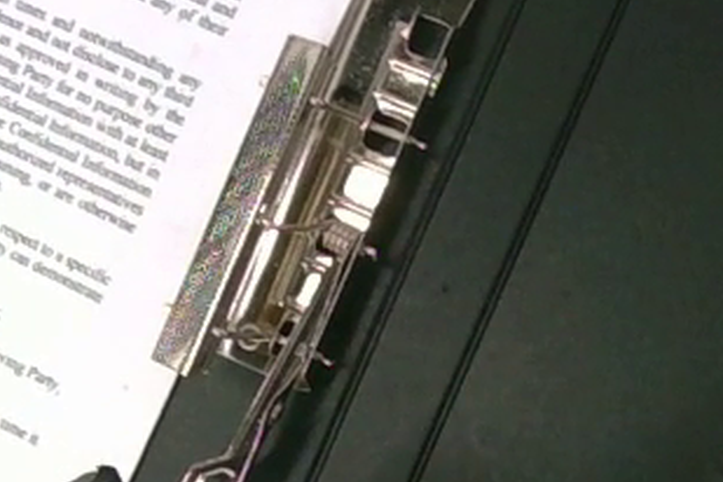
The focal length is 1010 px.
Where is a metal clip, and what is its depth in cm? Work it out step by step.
Pixel: (328, 139)
Edge pixels: (225, 191), (362, 255)
Apparent span = sqrt((362 - 225)**2 + (255 - 191)**2) = 151 px
True span ~ 3.2 cm
Depth = focal length * true span / apparent span = 1010 * 3.2 / 151 = 21.4 cm
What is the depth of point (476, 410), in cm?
20.9
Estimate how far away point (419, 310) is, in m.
0.211
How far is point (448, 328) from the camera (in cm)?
21.0
